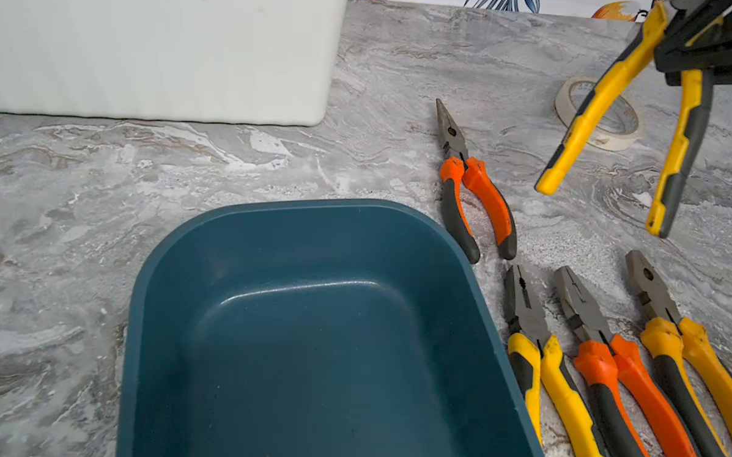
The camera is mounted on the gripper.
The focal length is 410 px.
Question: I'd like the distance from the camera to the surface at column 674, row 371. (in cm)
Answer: 26.3 cm

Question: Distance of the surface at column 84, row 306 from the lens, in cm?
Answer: 23.5 cm

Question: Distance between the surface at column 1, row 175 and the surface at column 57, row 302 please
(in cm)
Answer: 10.1 cm

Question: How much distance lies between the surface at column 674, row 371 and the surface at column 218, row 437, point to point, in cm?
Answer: 28.9 cm

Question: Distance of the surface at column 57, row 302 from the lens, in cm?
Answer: 23.3 cm

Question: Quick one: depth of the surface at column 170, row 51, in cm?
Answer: 27.4 cm

